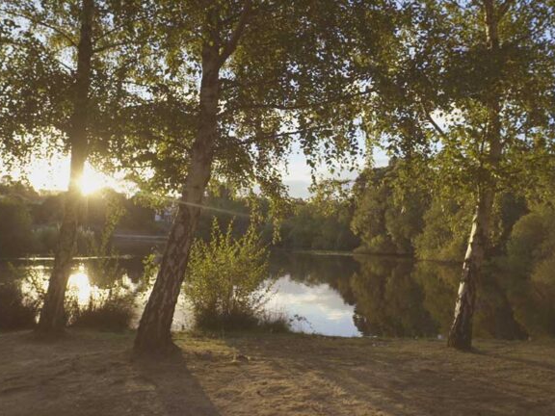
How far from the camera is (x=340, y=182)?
457 inches

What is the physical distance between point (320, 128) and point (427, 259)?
5250 cm

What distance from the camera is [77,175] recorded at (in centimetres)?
1122

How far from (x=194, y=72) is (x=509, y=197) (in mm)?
47320

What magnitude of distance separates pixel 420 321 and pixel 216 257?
39.4 ft

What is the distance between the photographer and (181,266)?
9162 mm

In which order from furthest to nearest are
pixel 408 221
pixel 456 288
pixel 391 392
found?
pixel 408 221
pixel 456 288
pixel 391 392

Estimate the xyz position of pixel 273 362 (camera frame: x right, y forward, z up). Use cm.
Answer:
(-7, 898, -281)

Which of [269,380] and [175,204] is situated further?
[175,204]

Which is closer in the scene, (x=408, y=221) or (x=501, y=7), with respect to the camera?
(x=501, y=7)

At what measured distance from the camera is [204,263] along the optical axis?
14.4 metres

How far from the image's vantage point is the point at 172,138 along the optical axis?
1028 centimetres

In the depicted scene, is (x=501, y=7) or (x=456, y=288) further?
(x=456, y=288)

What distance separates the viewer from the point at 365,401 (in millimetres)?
6630

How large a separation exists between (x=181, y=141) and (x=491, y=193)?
6.84 metres

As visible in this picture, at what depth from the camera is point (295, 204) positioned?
11844 millimetres

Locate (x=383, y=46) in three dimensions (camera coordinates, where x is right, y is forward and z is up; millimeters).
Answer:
(2235, 10271, 3383)

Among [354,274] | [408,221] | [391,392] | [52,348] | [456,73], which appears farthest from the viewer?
[408,221]

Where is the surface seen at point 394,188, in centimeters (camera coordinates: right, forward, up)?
(280, 1168, 47)

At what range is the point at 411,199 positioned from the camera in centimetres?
1212

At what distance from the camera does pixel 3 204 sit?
146 ft

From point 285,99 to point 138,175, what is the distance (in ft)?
11.9

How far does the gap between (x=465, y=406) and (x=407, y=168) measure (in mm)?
4984
